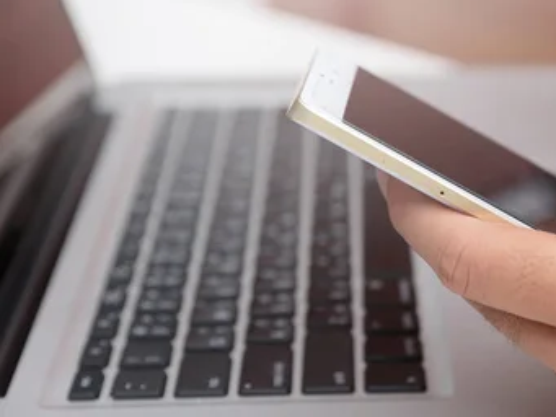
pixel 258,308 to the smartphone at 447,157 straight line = 3.5 inches.
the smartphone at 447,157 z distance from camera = 19.2 inches.
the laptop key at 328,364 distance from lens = 20.2 inches.
